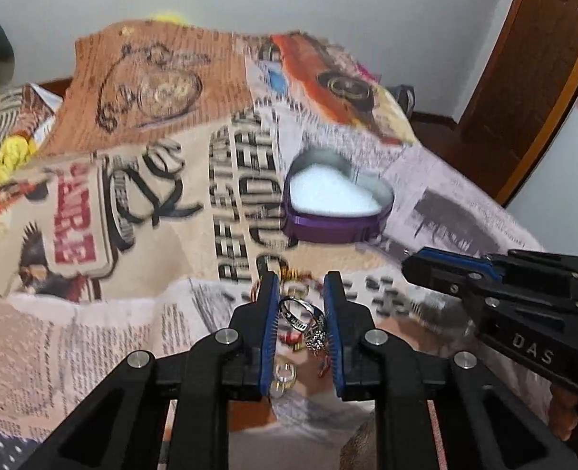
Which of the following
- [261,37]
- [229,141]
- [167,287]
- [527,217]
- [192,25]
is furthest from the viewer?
[192,25]

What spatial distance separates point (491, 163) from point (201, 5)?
2001mm

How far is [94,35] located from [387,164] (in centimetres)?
65.7

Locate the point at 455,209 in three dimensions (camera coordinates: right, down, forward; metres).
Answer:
(0.188, -0.026, 0.292)

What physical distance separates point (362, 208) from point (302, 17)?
1369 millimetres

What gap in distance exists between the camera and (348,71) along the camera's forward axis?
0.659m

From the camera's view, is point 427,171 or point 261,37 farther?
point 261,37

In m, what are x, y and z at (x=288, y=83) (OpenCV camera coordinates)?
(-0.004, -0.329, 0.578)

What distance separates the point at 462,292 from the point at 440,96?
216.3 cm

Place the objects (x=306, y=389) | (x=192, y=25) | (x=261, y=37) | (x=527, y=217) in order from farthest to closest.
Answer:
(x=192, y=25), (x=527, y=217), (x=261, y=37), (x=306, y=389)

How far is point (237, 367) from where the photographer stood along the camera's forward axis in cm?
7.3

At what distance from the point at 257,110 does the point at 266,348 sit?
398mm

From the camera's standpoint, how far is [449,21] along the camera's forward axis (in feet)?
4.073

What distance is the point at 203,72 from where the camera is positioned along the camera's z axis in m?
0.489

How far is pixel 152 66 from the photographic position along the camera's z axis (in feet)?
1.516

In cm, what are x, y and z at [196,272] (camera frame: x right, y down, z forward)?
(-6.1, 2.5, 18.5)

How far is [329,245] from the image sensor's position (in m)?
0.239

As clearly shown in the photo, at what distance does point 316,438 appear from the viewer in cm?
12.2

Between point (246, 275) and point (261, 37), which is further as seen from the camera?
point (261, 37)

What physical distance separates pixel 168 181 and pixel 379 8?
1.556 metres

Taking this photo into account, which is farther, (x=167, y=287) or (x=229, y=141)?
(x=229, y=141)

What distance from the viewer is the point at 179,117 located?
1.458ft

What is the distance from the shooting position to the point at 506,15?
3.657ft
